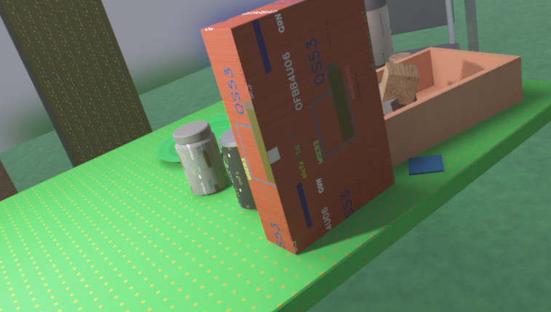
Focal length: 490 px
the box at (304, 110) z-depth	538 mm
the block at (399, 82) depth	740 mm
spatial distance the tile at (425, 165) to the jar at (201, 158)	331 mm
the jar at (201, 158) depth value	741 mm
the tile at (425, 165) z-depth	680 mm
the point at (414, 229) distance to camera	1928 mm
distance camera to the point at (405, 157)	712 mm
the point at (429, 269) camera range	1701 mm
